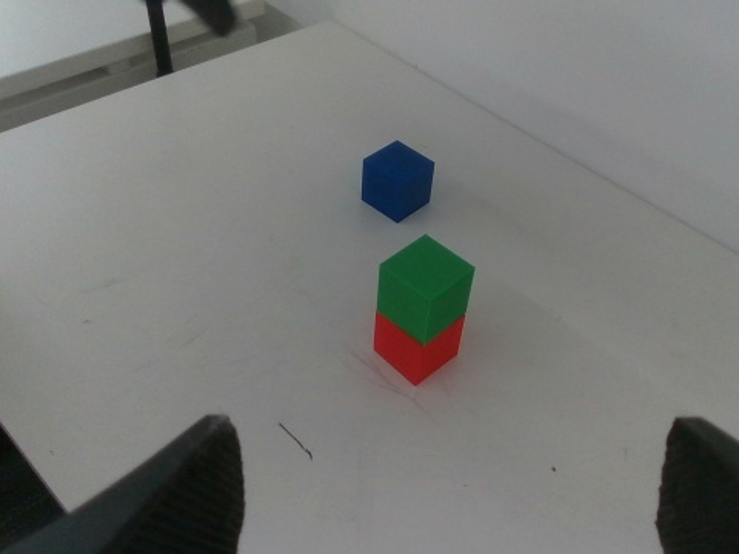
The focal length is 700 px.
Question: Do you think the point at x=66, y=396 or the point at x=276, y=165 is closer to the camera?
[a] the point at x=66, y=396
[b] the point at x=276, y=165
Answer: [a]

Question: Depth to the point at x=233, y=134, please.
[a] 77.0 cm
[b] 38.0 cm
[c] 18.8 cm
Answer: [a]

Question: what is distance of the point at x=404, y=159 to the camera
[a] 66.2 cm
[b] 136.0 cm
Answer: [a]

Question: Say how far the point at x=66, y=396 is from the point at x=233, y=134.
[a] 34.0 cm
[b] 18.2 cm
Answer: [a]

Question: Estimate, in the real 3D scene, the distance from the point at x=357, y=374 to the point at x=276, y=165.
[a] 47.6 cm
[b] 27.1 cm
Answer: [b]

Question: Estimate how far from the lens the point at x=357, y=374 is.
[a] 56.8 cm
[b] 17.8 cm
[c] 9.9 cm
[d] 31.8 cm
Answer: [a]

Question: I need to know which of the point at x=51, y=25 and the point at x=3, y=297 is farther from the camera.
[a] the point at x=51, y=25
[b] the point at x=3, y=297
Answer: [a]

